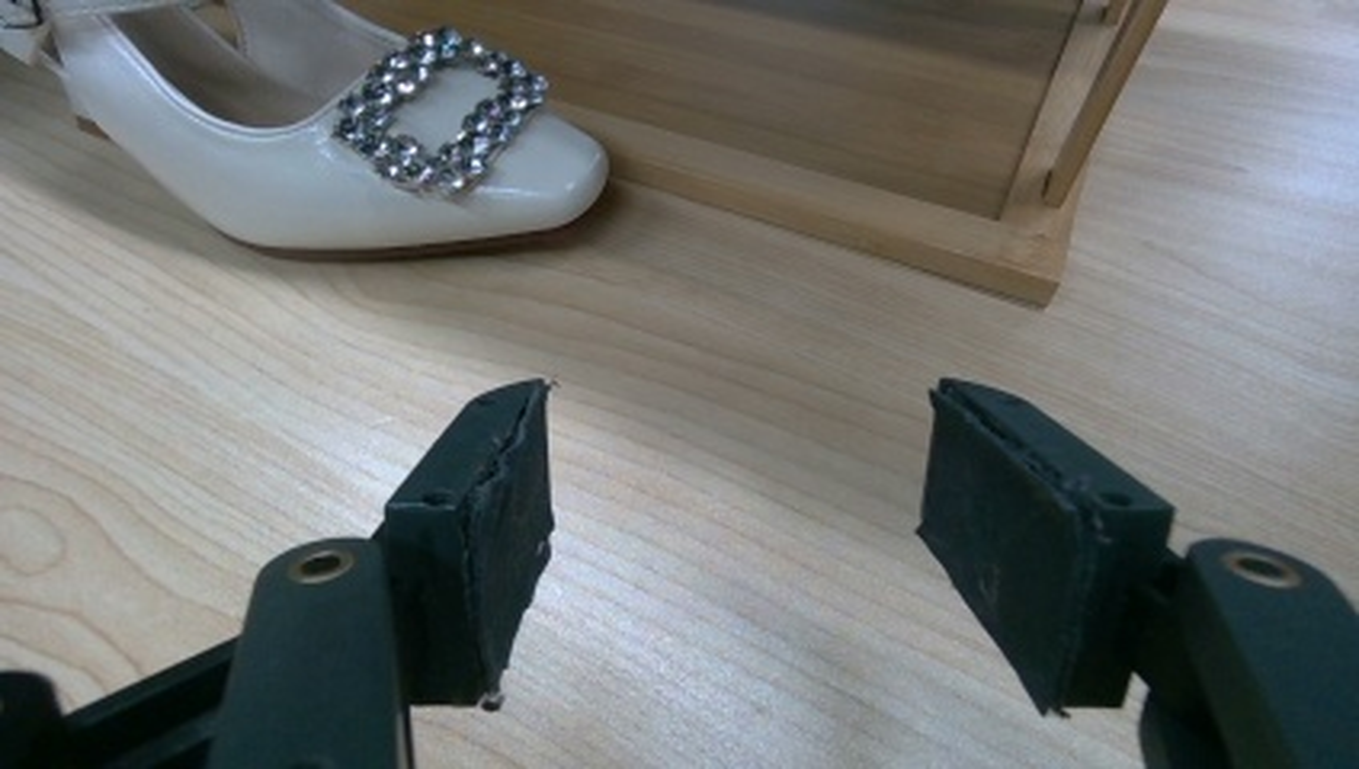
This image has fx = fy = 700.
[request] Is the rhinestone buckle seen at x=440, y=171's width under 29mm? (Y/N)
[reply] N
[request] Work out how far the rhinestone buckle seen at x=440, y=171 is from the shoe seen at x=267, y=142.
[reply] 46mm
